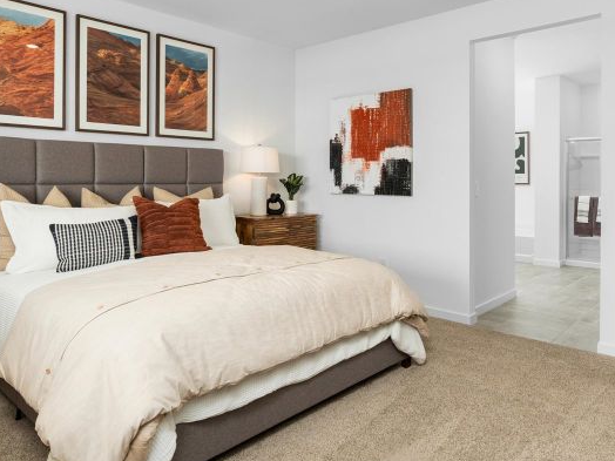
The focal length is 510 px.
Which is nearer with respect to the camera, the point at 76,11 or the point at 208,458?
the point at 208,458

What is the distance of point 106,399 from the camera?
1761 mm

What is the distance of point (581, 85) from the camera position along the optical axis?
23.3ft

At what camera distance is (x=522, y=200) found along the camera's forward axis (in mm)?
7941

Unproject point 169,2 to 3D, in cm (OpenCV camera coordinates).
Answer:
(-107, -177, 383)

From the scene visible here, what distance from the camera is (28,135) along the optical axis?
136 inches

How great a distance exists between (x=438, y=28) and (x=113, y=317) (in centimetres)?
341

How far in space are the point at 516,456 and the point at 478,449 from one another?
15 cm

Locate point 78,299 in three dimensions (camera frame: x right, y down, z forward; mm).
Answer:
(-952, 281, 2160)

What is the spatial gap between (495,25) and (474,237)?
1666 mm

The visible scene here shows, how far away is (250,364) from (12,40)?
2.74 metres

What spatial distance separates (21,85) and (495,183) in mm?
3858

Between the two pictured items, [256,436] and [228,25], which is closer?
[256,436]

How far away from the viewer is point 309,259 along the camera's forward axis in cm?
299

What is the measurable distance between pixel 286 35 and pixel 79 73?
76.9 inches

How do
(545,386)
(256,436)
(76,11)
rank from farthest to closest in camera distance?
(76,11) → (545,386) → (256,436)

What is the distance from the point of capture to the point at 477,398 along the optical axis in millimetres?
2760

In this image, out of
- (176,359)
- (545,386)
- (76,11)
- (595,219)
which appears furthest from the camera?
(595,219)

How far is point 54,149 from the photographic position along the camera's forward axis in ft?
11.3

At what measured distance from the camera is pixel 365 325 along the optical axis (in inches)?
108

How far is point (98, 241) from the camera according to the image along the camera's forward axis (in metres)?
3.00

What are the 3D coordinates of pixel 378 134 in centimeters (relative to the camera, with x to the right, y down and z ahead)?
(65, -88, 454)

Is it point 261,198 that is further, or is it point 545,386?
point 261,198
